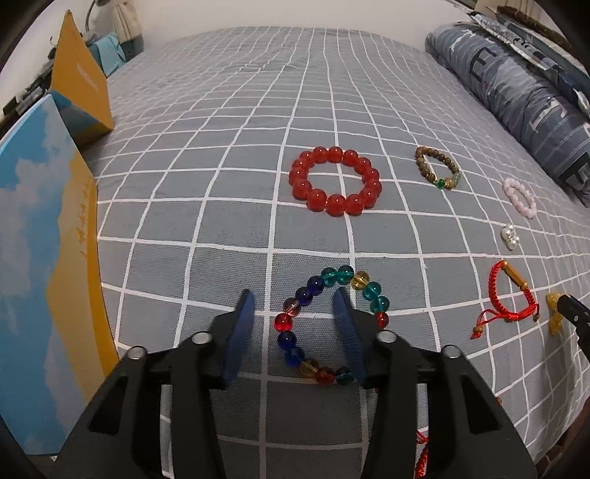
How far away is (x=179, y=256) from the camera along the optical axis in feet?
0.424

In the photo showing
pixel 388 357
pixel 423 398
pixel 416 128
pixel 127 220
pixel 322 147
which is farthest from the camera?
pixel 416 128

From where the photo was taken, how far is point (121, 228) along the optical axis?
5.48 inches

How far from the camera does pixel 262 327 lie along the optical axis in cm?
11.1

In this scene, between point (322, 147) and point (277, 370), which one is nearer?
point (277, 370)

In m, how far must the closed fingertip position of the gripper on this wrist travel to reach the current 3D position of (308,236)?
0.041

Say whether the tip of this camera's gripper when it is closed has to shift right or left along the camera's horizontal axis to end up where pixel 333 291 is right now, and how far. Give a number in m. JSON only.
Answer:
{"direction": "right", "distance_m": 0.023}

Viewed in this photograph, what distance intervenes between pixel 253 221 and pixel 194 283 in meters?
0.054

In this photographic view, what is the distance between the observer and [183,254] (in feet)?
0.426

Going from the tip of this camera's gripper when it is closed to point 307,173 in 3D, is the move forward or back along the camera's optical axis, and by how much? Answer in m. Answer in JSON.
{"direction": "forward", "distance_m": 0.041}

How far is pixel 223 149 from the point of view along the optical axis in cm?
19.1

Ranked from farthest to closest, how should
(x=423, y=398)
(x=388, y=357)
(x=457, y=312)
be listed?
(x=457, y=312), (x=423, y=398), (x=388, y=357)

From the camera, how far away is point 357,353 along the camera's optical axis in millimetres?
73

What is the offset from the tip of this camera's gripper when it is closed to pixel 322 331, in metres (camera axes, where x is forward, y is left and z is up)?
(-0.020, -0.016, -0.011)

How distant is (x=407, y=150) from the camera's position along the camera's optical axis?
0.206m

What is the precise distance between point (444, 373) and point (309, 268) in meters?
0.091

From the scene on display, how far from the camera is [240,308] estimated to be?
9.6 cm

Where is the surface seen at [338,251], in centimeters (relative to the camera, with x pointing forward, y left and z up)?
(13.5, -2.7, -0.6)

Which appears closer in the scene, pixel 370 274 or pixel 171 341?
pixel 171 341

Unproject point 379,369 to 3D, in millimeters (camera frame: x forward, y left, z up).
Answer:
(62, -28, -42)

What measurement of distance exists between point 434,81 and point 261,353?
0.820 m

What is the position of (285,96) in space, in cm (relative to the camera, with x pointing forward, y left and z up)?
(28.0, 1.0, 21.1)

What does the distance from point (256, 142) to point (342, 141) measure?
3.30 inches

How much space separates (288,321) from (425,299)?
3.31 inches

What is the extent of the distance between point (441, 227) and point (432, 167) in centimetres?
8.3

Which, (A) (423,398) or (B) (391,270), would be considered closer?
(A) (423,398)

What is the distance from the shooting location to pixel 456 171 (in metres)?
0.185
